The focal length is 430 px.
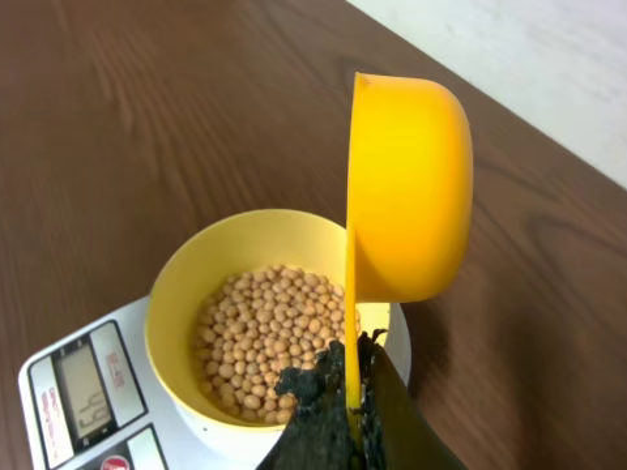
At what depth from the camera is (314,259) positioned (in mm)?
258

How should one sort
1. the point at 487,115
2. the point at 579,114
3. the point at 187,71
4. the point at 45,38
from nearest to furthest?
the point at 579,114
the point at 487,115
the point at 187,71
the point at 45,38

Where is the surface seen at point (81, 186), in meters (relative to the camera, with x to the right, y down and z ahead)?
(-0.200, -0.043, 0.378)

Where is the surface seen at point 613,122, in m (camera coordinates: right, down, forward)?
(0.267, -0.100, 0.357)

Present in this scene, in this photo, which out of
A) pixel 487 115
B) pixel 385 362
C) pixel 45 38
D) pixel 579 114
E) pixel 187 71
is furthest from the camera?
pixel 45 38

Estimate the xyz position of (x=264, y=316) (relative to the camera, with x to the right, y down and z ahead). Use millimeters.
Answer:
(-27, 46, 241)

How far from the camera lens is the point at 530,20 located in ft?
1.25

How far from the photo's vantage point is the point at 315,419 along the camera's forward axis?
6.4cm

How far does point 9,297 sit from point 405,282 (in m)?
0.32

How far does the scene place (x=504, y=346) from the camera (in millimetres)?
282

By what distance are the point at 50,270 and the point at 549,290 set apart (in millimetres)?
373

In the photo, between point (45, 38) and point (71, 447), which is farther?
point (45, 38)

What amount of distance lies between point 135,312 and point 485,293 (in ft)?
0.80

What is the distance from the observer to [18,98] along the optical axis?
45.6cm

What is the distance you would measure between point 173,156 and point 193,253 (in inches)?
7.71

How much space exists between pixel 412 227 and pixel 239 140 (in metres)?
0.34

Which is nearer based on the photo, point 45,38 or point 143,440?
point 143,440

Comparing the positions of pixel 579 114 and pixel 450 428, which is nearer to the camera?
pixel 450 428

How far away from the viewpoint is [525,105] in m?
0.43

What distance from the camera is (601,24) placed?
13.04 inches

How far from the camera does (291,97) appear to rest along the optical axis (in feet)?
1.50

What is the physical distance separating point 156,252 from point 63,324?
7.7 centimetres

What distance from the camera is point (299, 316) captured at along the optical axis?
0.782ft
